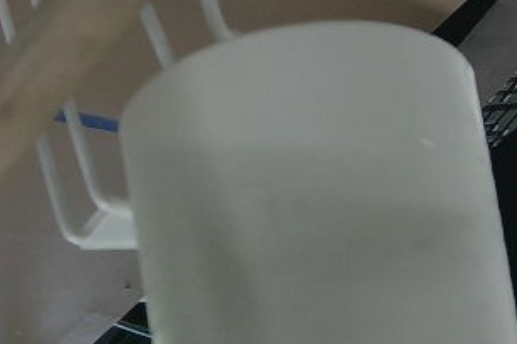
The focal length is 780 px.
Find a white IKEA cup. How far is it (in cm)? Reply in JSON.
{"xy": [324, 265], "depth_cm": 11.2}
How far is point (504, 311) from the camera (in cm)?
12.8
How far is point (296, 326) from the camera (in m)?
0.11
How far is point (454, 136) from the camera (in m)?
0.13
